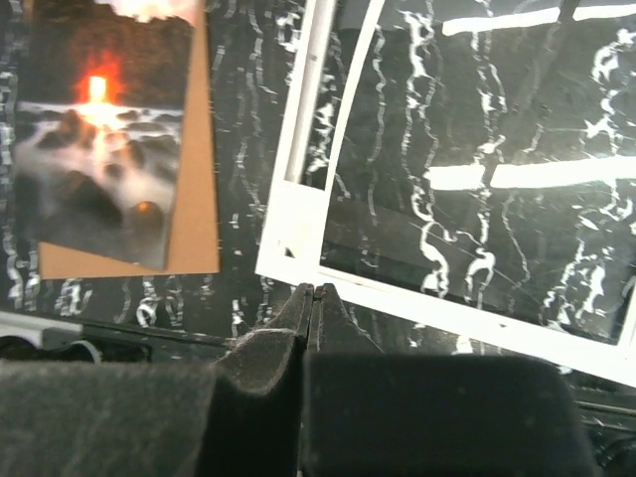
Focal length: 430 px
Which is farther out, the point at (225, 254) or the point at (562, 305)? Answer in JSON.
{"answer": "point at (225, 254)"}
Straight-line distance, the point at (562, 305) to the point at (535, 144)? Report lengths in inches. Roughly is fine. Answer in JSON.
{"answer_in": 5}
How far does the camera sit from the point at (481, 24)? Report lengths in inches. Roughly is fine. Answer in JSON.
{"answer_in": 15}
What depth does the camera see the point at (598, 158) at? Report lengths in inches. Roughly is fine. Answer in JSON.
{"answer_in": 13}
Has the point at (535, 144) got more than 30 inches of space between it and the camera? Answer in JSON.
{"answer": false}
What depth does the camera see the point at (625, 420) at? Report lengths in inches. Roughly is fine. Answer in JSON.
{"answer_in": 13}
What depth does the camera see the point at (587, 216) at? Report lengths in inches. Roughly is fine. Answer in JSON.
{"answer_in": 13}
